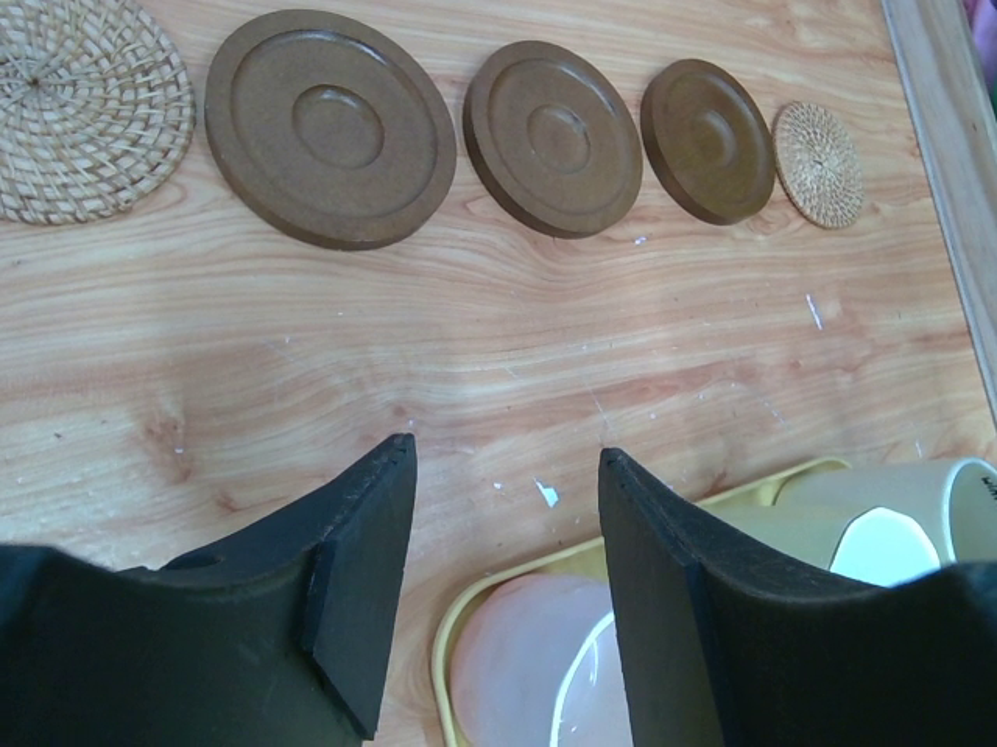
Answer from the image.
Would pulling the ringed brown disc at column 708, row 140 to the left bring it closer to the centre of the photo?
Yes

If the gripper traveled in a straight line from the camera to each object, which trip would be longer, the glossy grooved brown disc at column 331, row 128 or the ringed brown disc at column 708, row 140?
The ringed brown disc

Is it untrue that the woven rattan disc at column 818, row 164 is not right of the glossy grooved brown disc at column 331, row 128?
Yes

Using a depth slice that isolates whichever of the glossy grooved brown disc at column 331, row 128 and the woven rattan disc at column 818, row 164 is nearer, would the slice contain the woven rattan disc at column 818, row 164?
No

If I exchange the positions of the glossy grooved brown disc at column 331, row 128 and the woven rattan disc at column 818, row 164, which way does the woven rattan disc at column 818, row 164 travel in this photo, left or right?
Left

Is the left half of the image free of the ringed brown disc at column 708, row 140?
Yes

